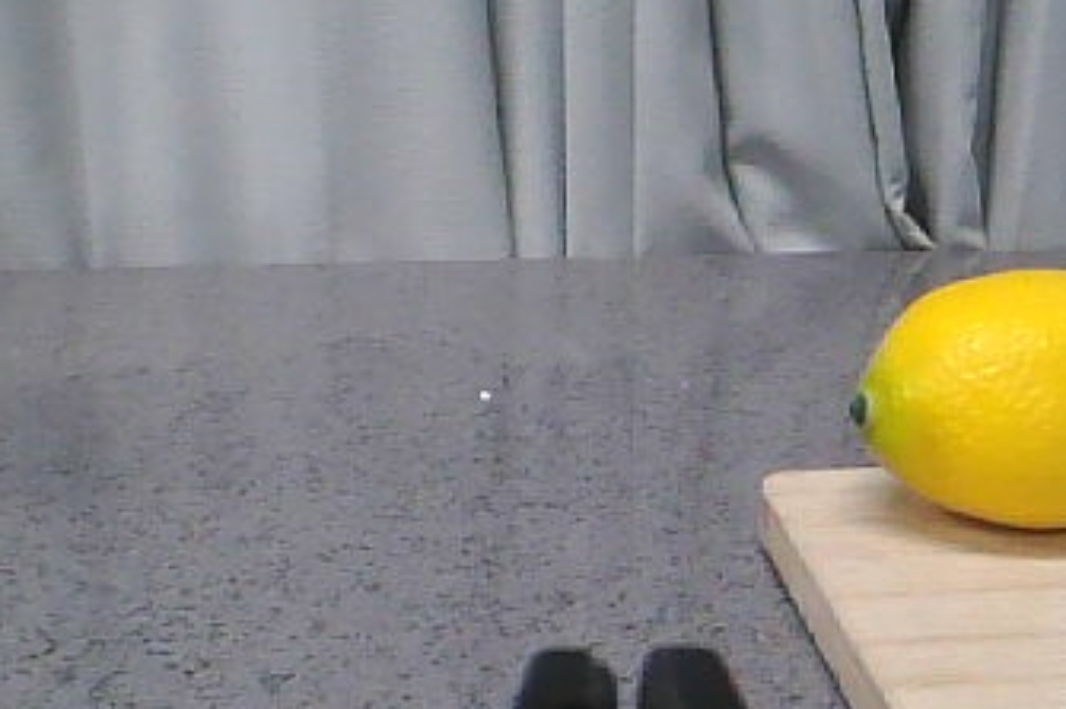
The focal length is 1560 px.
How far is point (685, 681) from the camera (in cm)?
10.6
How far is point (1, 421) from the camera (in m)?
0.530
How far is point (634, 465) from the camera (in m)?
0.493
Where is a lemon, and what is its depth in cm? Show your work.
Pixel: (1032, 395)
Opposite edges: (1029, 271), (1029, 526)
Size in pixels = 526 - 271 = 255 px
Physical size ≈ 6.3 cm
Distance = focal length × physical size / size in pixels = 1560 × 6.3 / 255 = 38.5 cm
